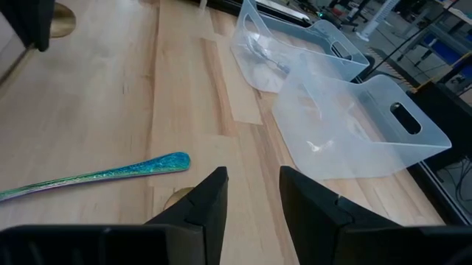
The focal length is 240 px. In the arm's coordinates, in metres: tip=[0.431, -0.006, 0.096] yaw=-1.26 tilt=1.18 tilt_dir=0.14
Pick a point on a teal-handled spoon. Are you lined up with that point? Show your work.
Teal-handled spoon: at (110, 173)
Going straight down, the gripper lands at: (194, 251)
Gap right in the picture ≈ -0.076 m
Gap up in the picture ≈ 0.047 m
Picture right, in the arm's axes = (cos(yaw), sin(yaw)) = (cos(-1.26), sin(-1.26)) = (0.306, -0.952)
Picture up, in the arm's axes = (-sin(yaw), cos(yaw)) = (0.952, 0.306)
Move = gap right · picture right + gap up · picture up = -0.076 · (0.306, -0.952) + 0.047 · (0.952, 0.306) = (0.021, 0.087) m
Goal = tip + move = (0.431, -0.006) + (0.021, 0.087) = (0.452, 0.081) m
Distance to move = √(0.021² + 0.087²) = 0.089 m
Lined up (within 0.02 m)? 0.089 ≥ 0.02, so no
